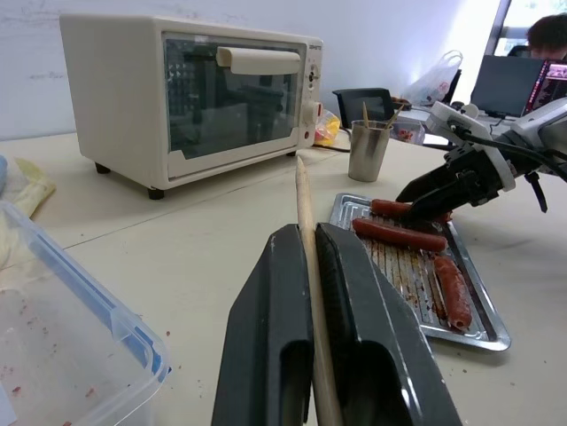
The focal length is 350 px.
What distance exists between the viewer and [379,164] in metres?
0.559

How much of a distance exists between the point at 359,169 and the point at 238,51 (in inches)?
10.14

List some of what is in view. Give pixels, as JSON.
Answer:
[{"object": "wooden skewer", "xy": [306, 232]}]

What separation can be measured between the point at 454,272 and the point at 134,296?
261mm

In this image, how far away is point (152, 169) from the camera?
0.405 meters

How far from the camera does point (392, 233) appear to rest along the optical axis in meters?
0.358

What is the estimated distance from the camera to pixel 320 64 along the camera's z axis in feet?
1.878

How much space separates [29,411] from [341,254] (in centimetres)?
19.5

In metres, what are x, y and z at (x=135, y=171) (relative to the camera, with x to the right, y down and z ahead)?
(-0.181, -0.053, 0.425)

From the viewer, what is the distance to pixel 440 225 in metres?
0.400

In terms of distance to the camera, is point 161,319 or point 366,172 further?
point 366,172

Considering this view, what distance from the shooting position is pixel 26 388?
18.7 cm

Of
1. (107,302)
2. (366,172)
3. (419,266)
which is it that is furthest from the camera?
(366,172)

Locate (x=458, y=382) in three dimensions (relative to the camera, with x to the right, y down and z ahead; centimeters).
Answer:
(10.5, 10.1, 20.9)

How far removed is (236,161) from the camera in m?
0.508

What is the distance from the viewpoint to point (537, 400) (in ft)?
0.663

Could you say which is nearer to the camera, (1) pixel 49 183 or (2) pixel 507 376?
(2) pixel 507 376

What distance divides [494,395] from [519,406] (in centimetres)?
1.3
